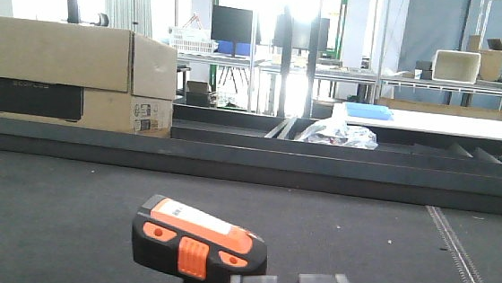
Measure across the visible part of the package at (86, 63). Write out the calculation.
Actual span ≈ 22.2 cm
Endpoints: (80, 126), (91, 26)
Span in pixels = √((91 - 80)² + (126 - 26)²) = 101 px
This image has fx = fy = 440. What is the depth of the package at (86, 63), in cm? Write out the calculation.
Depth = focal length × actual span / span in pixels = 440 × 22.2 / 101 = 96.7 cm
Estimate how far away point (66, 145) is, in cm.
102.9
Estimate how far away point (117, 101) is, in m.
1.01
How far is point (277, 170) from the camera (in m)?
0.97
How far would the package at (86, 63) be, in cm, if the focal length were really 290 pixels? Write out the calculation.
Depth = focal length × actual span / span in pixels = 290 × 22.2 / 101 = 63.7 cm
